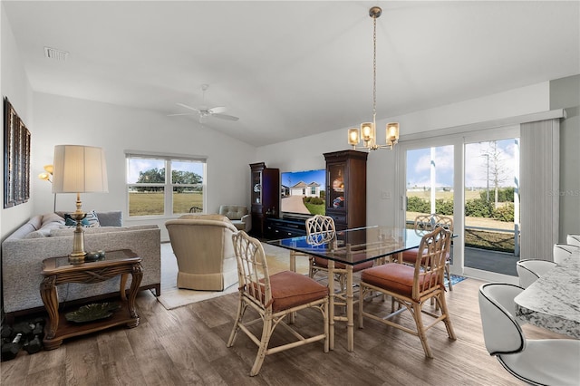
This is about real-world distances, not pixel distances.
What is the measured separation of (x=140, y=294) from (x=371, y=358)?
8.50ft

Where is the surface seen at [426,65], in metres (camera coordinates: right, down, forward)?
(1.60, -1.50, 3.28)

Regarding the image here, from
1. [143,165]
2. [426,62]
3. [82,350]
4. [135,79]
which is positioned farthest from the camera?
[143,165]

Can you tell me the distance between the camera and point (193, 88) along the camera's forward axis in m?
4.75

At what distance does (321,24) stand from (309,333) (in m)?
2.97

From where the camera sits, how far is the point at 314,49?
331cm

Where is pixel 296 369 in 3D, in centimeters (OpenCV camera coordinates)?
(5, 118, 187)

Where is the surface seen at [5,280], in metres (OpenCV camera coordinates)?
(-2.37, 0.73, 2.32)

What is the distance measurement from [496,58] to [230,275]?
3835 millimetres

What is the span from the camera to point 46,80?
4.51 metres

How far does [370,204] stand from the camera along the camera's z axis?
5020mm

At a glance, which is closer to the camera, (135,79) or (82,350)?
(82,350)

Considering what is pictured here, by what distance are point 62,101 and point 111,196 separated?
196 centimetres

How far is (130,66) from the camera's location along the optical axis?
401cm

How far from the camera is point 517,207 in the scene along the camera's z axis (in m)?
3.53

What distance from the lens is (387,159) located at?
15.5 ft

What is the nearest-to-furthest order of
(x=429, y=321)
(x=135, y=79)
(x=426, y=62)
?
(x=429, y=321), (x=426, y=62), (x=135, y=79)

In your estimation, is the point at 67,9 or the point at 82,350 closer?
the point at 82,350

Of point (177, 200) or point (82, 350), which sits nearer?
point (82, 350)

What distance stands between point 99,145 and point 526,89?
23.3 ft

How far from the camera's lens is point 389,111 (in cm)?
450

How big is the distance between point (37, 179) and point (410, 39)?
20.7 feet

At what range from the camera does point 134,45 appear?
11.3 feet
